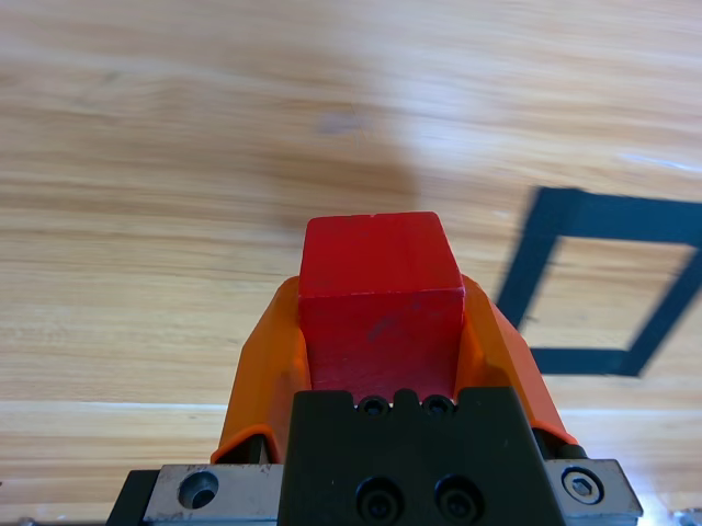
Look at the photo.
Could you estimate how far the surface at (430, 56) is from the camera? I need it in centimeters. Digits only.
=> 13.6
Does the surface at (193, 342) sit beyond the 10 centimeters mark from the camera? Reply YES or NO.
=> YES
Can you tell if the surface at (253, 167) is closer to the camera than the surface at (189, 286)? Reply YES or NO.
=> YES
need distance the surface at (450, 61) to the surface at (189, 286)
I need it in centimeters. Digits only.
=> 12.9
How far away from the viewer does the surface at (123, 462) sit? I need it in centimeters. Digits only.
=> 23.7
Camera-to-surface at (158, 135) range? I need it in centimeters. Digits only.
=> 14.2
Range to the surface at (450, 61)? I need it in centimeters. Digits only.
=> 13.7
